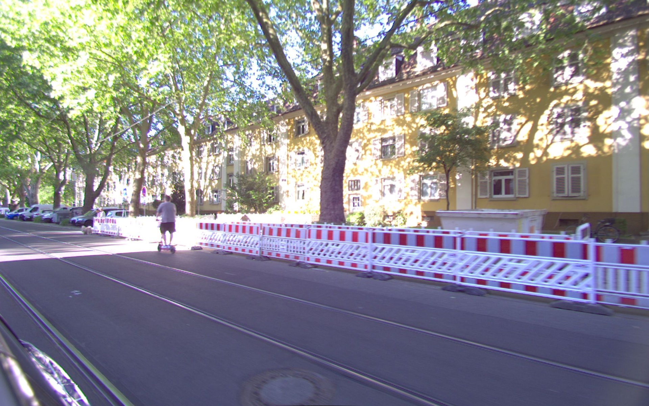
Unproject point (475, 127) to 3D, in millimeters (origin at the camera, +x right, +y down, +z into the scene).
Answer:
(8086, -3728, 17433)

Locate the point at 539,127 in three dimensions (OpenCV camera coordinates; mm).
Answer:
(11985, -3929, 18322)

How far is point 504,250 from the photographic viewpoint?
6085 millimetres

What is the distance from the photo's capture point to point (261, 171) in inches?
1373

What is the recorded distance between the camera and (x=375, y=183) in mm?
25118

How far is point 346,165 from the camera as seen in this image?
12875 millimetres

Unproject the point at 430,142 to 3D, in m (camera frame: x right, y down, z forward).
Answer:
(6.03, -3.14, 18.33)

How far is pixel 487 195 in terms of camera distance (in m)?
20.0

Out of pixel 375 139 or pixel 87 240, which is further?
pixel 375 139

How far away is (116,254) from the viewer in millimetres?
11950

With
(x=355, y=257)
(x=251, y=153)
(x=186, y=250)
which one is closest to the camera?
(x=355, y=257)

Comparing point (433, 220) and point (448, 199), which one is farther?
point (433, 220)

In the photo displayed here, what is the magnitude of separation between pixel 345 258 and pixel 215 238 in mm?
7269

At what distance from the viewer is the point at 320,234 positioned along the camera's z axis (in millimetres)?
8974

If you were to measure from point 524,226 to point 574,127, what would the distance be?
13.3 m

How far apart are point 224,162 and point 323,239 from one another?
32.6 meters

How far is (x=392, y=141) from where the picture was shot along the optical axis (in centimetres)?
2477

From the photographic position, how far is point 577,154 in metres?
17.2

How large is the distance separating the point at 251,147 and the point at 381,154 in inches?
649

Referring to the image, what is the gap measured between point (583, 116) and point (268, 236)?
17.2 metres

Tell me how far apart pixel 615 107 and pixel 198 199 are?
83.4 ft

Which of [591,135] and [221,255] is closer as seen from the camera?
[221,255]

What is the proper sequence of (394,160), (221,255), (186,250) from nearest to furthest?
(221,255)
(186,250)
(394,160)
